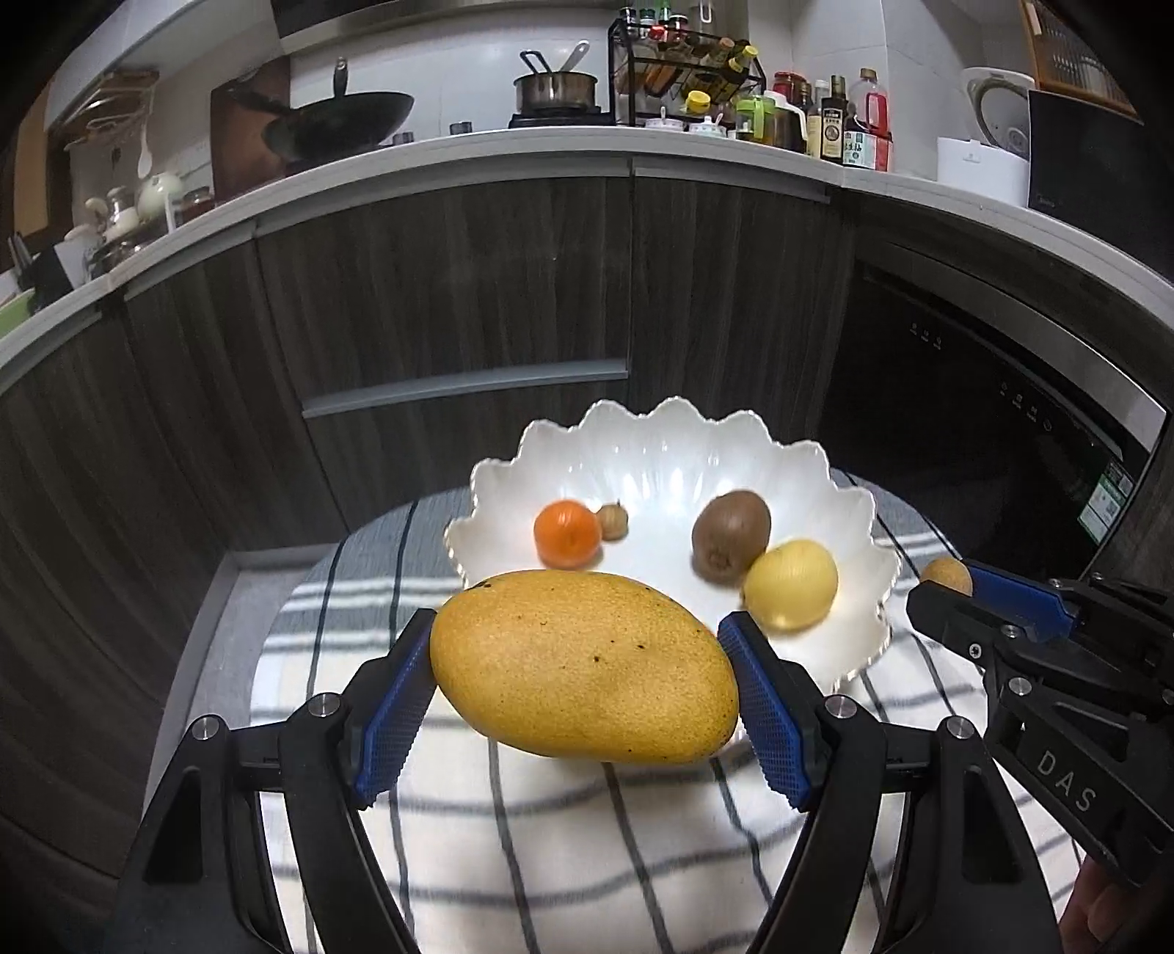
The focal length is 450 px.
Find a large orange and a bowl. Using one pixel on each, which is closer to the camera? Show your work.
Large orange: pixel (569, 534), depth ≈ 29.5 cm
Bowl: pixel (666, 461), depth ≈ 36.8 cm
Depths: 29.5 < 36.8
Closer: large orange
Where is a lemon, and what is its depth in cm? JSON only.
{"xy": [789, 591], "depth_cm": 24.3}
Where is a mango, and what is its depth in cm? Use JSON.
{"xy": [564, 664], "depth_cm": 9.0}
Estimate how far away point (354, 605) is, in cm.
29.8
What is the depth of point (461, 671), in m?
0.09
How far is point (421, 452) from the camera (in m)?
0.78
